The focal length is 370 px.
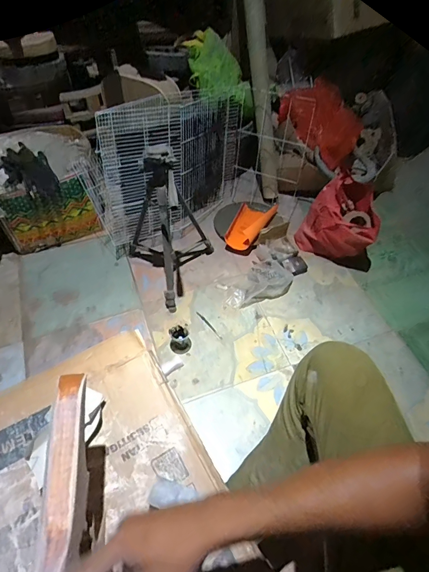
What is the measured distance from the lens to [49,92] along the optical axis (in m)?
1.355

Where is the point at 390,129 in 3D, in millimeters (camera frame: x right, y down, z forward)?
(759, -675, 1581)

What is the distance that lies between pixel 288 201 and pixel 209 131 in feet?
1.511

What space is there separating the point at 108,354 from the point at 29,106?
1162mm

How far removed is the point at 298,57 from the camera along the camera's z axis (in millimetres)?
1650

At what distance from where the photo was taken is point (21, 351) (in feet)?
3.906

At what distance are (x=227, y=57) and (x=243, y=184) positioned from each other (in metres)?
0.499

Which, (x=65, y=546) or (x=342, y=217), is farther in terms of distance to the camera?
(x=342, y=217)

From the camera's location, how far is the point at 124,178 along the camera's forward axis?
3.935ft

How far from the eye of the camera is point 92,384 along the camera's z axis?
0.685 metres

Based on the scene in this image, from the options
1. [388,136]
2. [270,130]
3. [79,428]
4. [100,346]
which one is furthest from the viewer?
[388,136]

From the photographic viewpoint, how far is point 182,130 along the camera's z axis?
1205mm

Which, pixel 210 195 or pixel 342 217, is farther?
pixel 210 195

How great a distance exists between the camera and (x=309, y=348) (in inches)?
47.74

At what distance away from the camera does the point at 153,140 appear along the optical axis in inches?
45.86

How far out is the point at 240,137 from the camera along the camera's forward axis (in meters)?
1.465

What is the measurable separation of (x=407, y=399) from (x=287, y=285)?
1.726 ft

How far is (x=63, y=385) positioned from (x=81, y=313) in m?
0.863

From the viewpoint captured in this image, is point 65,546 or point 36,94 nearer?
point 65,546

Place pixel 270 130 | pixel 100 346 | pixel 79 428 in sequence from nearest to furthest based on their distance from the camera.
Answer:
pixel 79 428, pixel 100 346, pixel 270 130

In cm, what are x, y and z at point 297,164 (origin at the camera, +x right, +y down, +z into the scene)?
(33.1, -48.6, 146.9)

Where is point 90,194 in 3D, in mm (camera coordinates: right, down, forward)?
(-450, -333, 1331)

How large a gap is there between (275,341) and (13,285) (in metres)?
0.956
